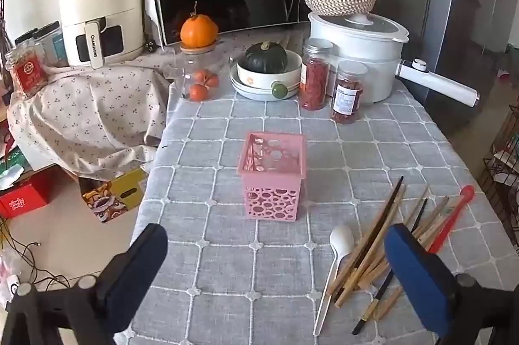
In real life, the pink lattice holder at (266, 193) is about 11.6cm long.
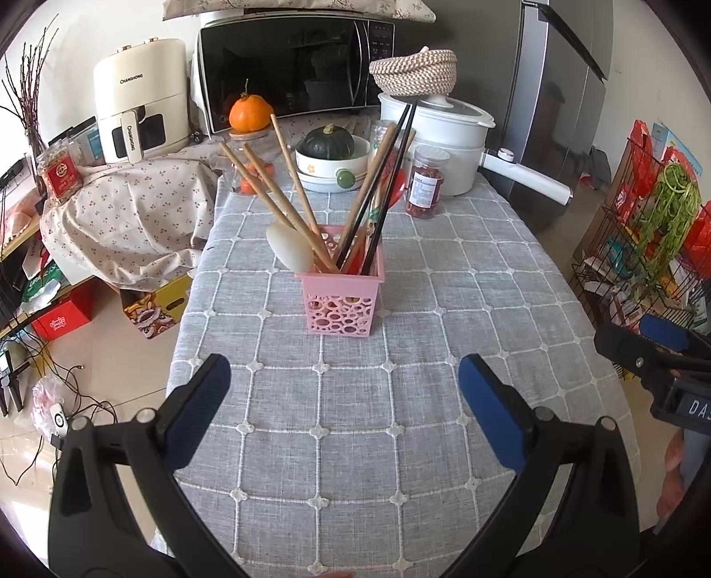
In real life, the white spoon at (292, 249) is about 5.0cm long.
